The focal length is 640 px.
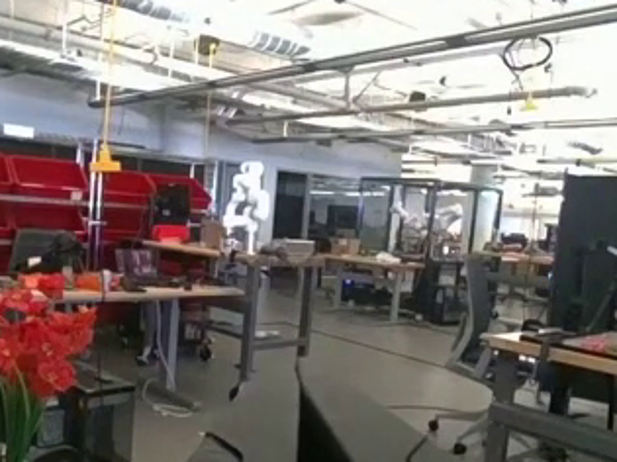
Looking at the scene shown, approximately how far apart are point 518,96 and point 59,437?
4412 mm

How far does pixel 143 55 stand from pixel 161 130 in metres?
0.64

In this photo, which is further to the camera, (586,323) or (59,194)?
(59,194)

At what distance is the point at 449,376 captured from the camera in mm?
4684

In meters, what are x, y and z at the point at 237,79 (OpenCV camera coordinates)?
(-0.610, -1.271, 5.370)

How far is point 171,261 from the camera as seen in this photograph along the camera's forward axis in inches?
162.75

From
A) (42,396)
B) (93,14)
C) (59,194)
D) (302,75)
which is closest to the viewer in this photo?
(42,396)

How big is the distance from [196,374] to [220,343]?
0.71 meters

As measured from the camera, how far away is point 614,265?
280.5cm

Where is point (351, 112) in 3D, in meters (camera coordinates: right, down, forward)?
(0.345, -1.004, 5.560)

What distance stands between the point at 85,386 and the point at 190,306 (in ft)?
6.29

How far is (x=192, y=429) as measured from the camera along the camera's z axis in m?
3.33

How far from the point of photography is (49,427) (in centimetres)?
226.7

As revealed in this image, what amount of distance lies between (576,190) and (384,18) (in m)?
2.13

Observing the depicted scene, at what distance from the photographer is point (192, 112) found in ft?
18.30

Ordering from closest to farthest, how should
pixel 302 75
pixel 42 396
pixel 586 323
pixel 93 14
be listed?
pixel 42 396, pixel 586 323, pixel 93 14, pixel 302 75

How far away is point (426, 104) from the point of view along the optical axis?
546.9cm

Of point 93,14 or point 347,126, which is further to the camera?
point 347,126

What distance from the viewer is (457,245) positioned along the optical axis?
570.1 cm

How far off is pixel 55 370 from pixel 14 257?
3309 mm

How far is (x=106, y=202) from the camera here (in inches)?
179.75

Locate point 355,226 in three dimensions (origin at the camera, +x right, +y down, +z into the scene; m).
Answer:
(0.396, -0.036, 5.741)

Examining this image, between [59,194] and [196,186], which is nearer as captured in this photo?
[59,194]
